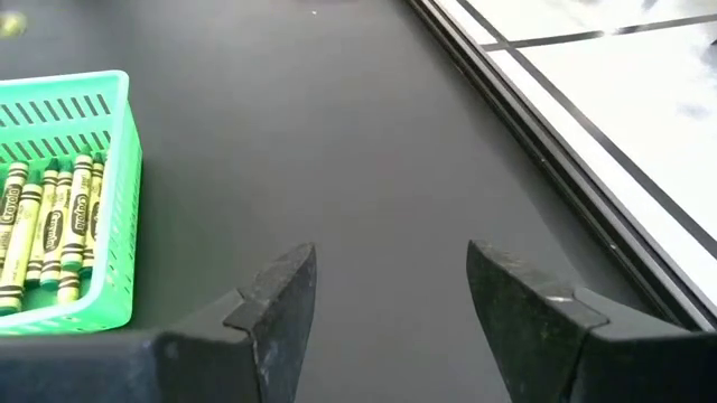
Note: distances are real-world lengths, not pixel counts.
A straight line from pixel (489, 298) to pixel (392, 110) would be 0.232 m long.
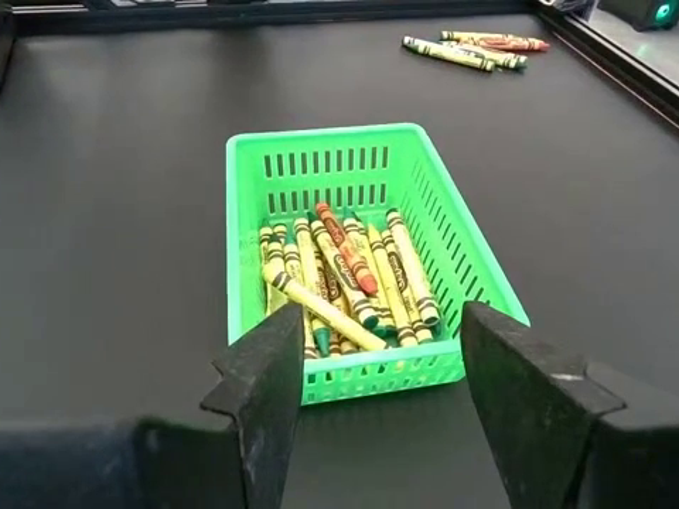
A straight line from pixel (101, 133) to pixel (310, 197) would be 0.194 m long.
